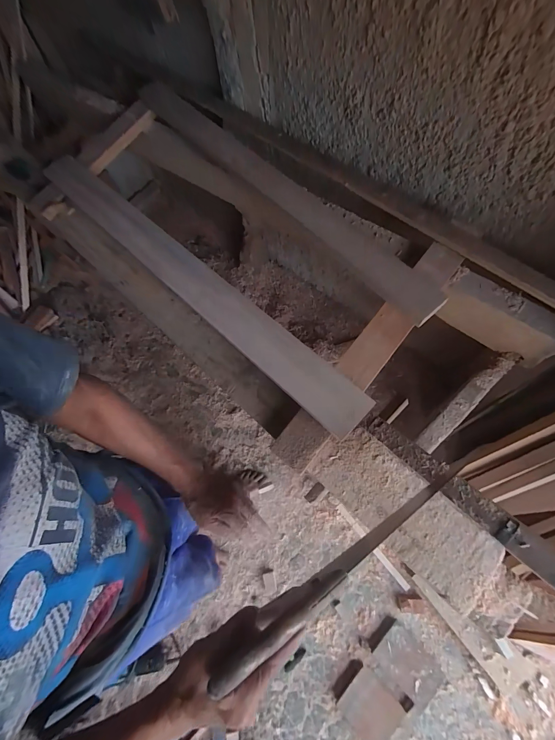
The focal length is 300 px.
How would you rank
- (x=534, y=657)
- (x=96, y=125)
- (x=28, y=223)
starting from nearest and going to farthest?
(x=534, y=657)
(x=96, y=125)
(x=28, y=223)

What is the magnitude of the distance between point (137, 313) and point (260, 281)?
25.90 inches

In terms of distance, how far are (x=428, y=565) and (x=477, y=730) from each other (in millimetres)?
940

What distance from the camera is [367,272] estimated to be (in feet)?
2.27

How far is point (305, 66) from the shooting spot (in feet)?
2.50

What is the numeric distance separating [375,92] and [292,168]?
9.99 inches

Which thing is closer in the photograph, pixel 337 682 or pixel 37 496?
pixel 37 496

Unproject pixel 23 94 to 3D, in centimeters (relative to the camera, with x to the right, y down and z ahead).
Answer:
(-112.0, -121.7, 132.6)

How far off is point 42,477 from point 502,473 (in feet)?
3.18

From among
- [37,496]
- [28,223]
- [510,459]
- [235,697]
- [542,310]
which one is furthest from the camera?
[28,223]

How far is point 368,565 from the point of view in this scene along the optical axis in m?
1.11

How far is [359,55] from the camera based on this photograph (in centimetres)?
66.8

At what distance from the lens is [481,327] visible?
72.6cm

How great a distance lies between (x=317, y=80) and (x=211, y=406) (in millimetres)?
1161

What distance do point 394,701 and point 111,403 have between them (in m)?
1.27

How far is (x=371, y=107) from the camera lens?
0.71 m

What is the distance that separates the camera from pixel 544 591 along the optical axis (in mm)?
1031

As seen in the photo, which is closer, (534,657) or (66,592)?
(66,592)

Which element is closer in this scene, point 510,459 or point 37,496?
point 37,496

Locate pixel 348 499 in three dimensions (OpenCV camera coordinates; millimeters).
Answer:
(134, 246, 570)

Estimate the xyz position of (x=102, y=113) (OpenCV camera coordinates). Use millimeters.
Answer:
(-640, -939, 1101)

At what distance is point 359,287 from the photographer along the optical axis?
131.2 centimetres

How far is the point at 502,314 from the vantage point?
0.66 metres
